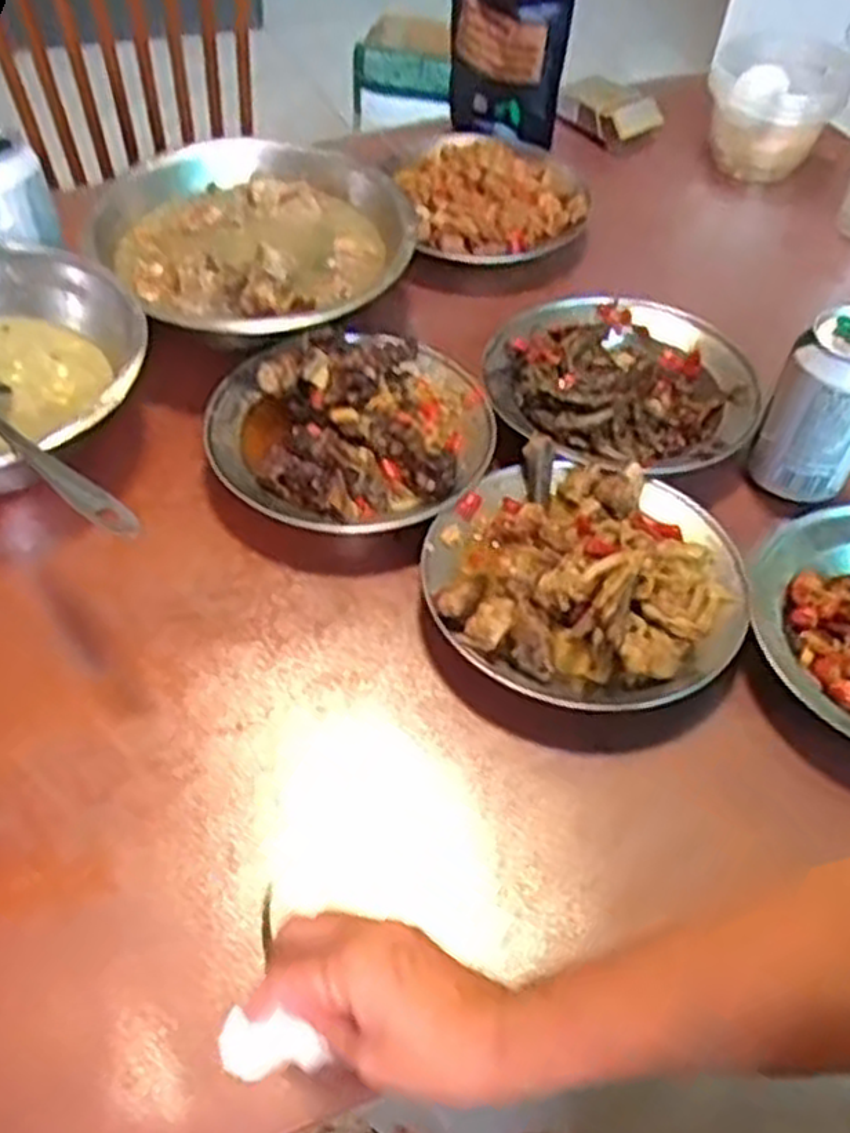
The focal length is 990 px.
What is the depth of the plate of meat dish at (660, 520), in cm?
59.3
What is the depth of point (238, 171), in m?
0.726
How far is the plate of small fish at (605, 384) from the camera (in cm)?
70.1
